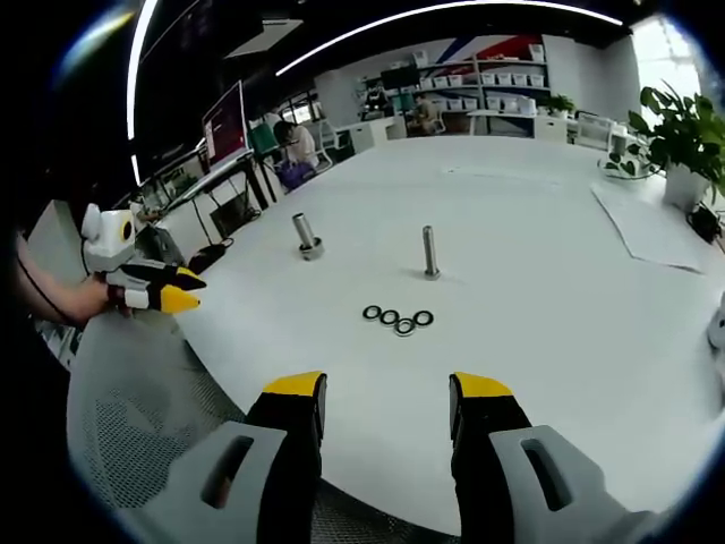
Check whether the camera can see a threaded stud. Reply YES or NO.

YES

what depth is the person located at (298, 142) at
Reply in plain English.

It's roughly 222 cm from the lens.

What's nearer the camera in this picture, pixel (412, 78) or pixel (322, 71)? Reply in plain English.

That's pixel (412, 78).

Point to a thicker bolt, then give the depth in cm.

(306, 235), 33 cm

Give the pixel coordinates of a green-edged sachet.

I'd need a view that shows the green-edged sachet, and this one doesn't.

